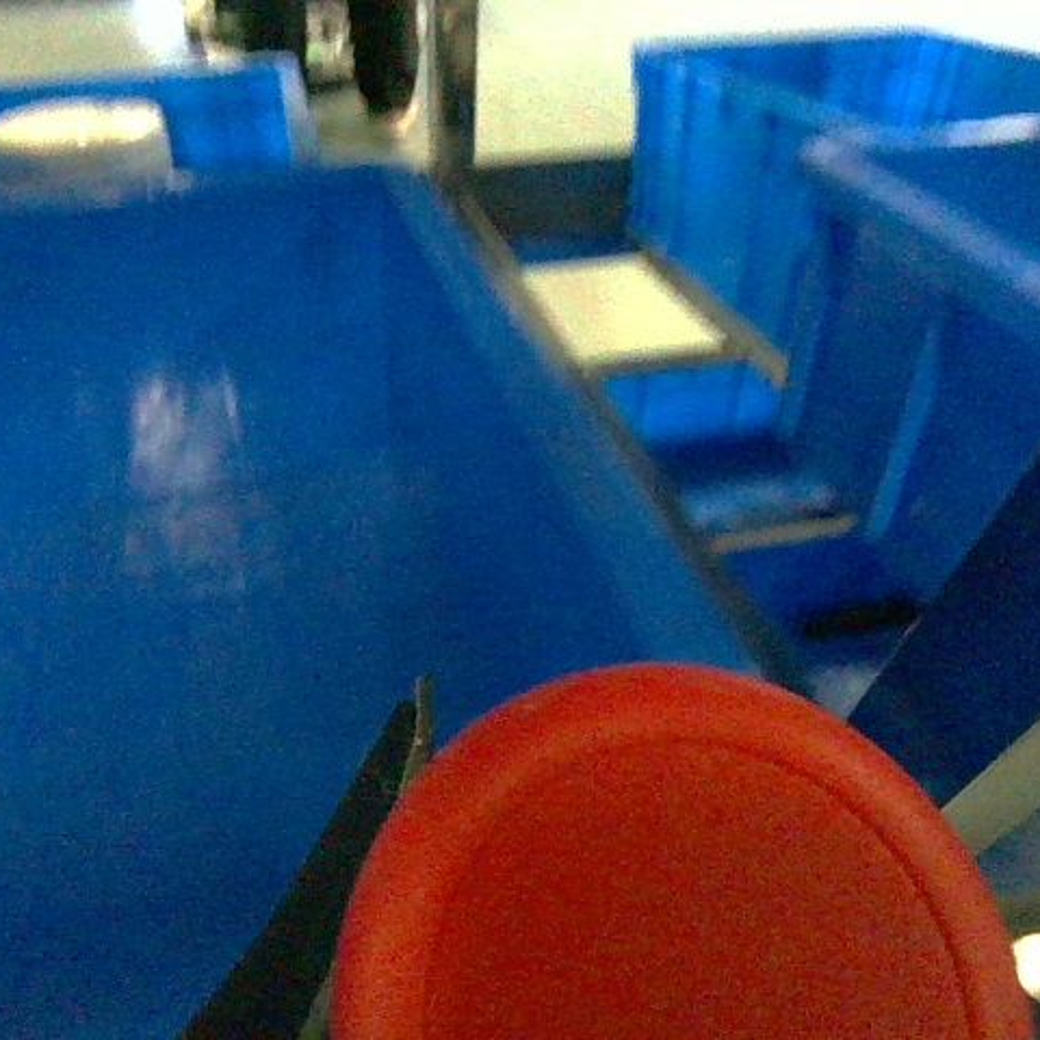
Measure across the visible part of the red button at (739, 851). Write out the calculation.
Actual size ≈ 4.4 cm
Endpoints: (371, 851), (965, 851)
Apparent size = 965 − 371 = 594 px
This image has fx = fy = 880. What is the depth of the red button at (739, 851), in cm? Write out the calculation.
Depth = focal length × actual size ÷ apparent size = 880 × 4.4 ÷ 594 = 6.5 cm
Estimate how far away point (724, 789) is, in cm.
6.5
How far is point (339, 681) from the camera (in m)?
0.399
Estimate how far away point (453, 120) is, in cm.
81.1
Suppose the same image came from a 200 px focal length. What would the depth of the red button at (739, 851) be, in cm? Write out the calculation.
Depth = focal length × actual size ÷ apparent size = 200 × 4.4 ÷ 594 = 1.5 cm
